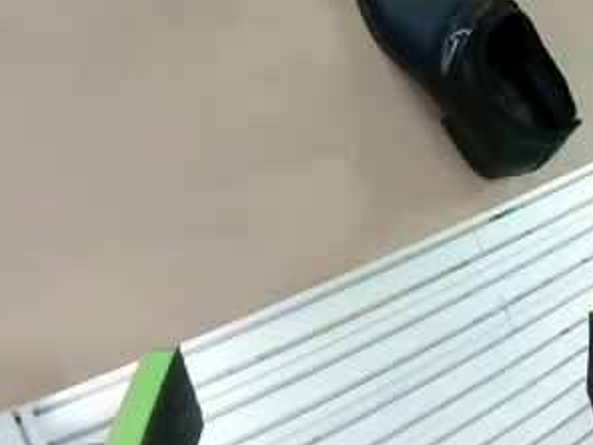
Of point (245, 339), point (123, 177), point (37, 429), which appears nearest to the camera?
point (123, 177)

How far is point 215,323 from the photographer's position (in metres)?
0.512

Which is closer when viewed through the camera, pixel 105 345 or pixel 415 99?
pixel 105 345

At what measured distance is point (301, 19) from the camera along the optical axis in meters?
0.572

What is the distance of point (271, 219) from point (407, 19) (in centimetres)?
19.0

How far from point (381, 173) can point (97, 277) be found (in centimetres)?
23.4

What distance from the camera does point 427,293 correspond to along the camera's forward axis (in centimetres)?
72.9

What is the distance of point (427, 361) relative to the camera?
717 mm

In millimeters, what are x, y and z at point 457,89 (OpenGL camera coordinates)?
(123, 101, -541)

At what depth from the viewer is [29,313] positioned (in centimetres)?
47.1

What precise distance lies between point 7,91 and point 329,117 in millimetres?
246

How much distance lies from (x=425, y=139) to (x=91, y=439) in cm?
38.8

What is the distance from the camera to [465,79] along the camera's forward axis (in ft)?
1.740

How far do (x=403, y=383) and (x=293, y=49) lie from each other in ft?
1.132

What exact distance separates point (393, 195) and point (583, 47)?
0.901 feet

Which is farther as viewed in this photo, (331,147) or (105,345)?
(331,147)

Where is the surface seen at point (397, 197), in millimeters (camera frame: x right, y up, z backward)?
(80, 19, -575)

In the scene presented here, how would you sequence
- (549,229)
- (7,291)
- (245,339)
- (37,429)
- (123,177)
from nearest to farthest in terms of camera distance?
(7,291) → (123,177) → (37,429) → (245,339) → (549,229)

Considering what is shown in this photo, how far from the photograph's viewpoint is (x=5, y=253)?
471mm

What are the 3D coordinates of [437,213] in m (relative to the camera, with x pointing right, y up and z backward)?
(0.114, 0.007, -0.584)

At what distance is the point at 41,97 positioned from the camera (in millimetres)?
495

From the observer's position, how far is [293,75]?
22.10 inches

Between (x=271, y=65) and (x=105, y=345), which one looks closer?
(x=105, y=345)
